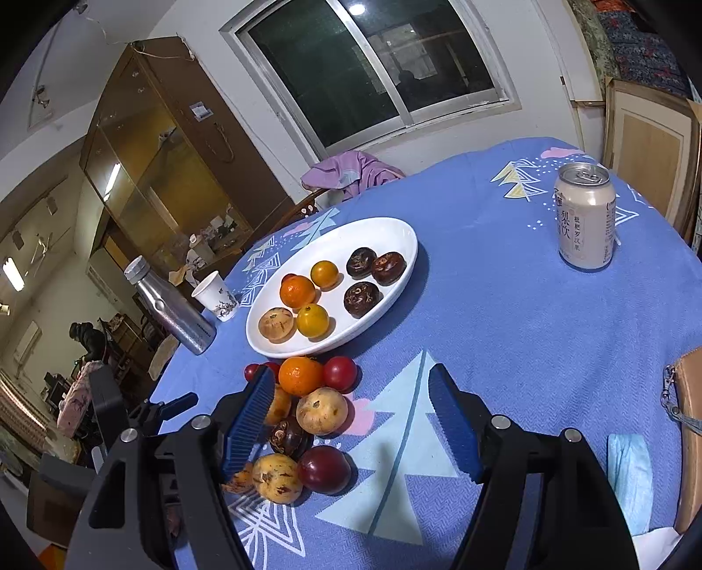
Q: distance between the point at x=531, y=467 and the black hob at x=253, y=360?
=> I don't see a black hob.
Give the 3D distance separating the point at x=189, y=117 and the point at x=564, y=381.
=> I get 152.5cm.
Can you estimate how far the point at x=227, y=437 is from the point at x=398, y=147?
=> Roughly 140.9cm.
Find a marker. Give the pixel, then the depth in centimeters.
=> This image doesn't seem to have a marker in it.
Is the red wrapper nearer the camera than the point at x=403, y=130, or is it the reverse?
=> I don't see any red wrapper in this image.
